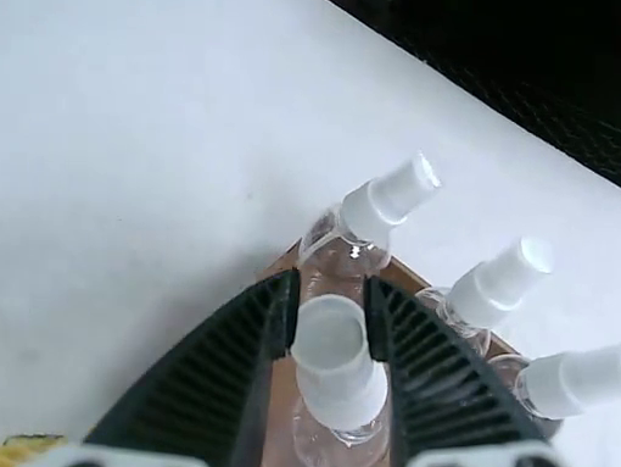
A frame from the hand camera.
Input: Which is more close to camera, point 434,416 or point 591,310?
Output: Point 434,416.
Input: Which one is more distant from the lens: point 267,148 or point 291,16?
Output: Point 291,16.
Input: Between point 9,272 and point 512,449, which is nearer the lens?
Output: Point 512,449.
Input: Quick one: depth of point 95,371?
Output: 313 millimeters.
